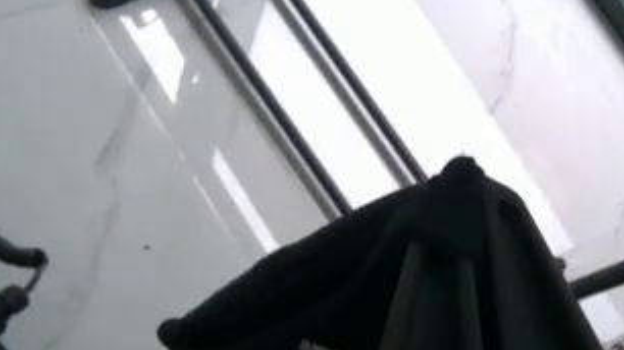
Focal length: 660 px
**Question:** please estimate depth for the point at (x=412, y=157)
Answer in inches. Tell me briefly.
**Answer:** Estimated at 41 in.

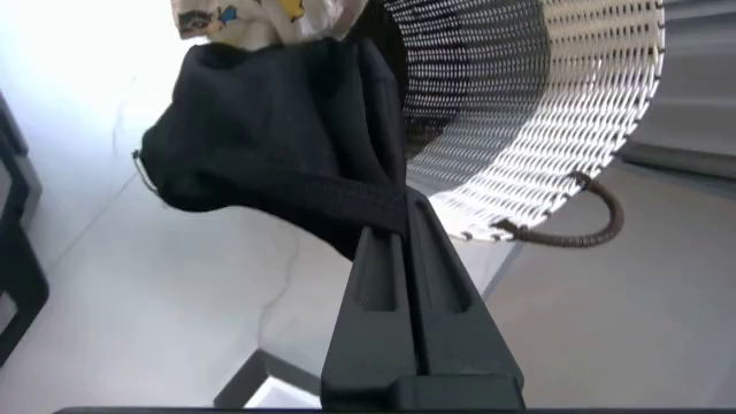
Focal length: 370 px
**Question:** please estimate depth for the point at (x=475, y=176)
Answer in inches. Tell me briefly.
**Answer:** Estimated at 21 in.

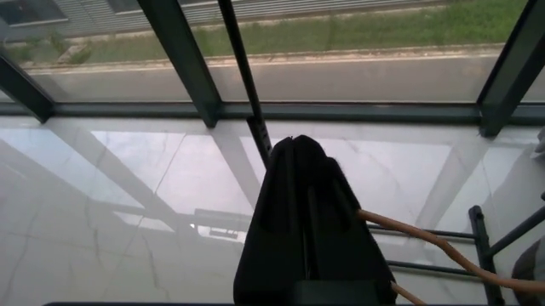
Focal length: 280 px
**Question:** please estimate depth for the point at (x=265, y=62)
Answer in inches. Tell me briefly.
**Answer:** Estimated at 54 in.

